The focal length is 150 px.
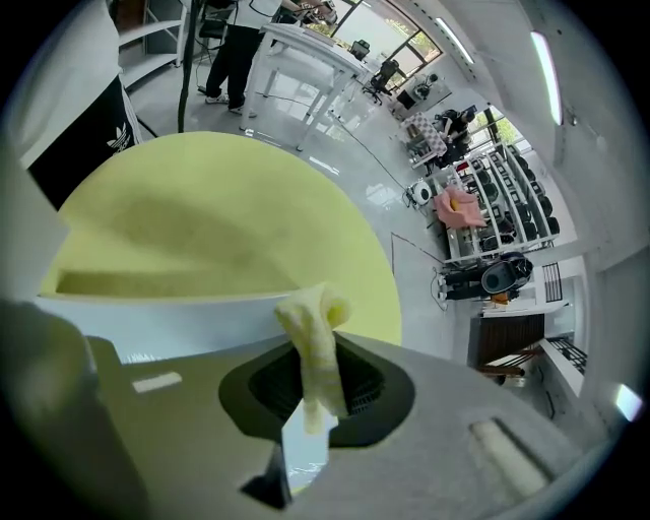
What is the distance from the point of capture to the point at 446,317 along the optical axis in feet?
6.66

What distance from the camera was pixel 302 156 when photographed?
1.16 m

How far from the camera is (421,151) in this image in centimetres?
267.5

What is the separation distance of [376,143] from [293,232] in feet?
8.24

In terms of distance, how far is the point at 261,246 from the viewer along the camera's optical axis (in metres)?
0.16

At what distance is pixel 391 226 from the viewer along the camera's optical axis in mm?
1592

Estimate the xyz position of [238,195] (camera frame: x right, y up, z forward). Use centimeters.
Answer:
(-9.7, 6.9, 15.9)

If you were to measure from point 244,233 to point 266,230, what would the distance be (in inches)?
1.00

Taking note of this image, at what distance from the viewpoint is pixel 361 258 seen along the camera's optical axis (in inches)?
9.22

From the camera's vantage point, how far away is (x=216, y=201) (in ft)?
0.48

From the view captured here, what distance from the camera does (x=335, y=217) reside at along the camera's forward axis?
223 mm

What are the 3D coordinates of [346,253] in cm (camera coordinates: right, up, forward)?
(3.7, 0.2, 22.2)

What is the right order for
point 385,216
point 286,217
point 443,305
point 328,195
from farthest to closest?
1. point 443,305
2. point 385,216
3. point 328,195
4. point 286,217

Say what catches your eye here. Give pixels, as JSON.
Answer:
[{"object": "yellow cloth", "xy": [309, 314]}]

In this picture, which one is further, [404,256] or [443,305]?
[443,305]

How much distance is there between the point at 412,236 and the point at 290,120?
1.93 m

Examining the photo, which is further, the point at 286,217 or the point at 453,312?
the point at 453,312

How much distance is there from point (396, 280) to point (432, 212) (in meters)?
1.92
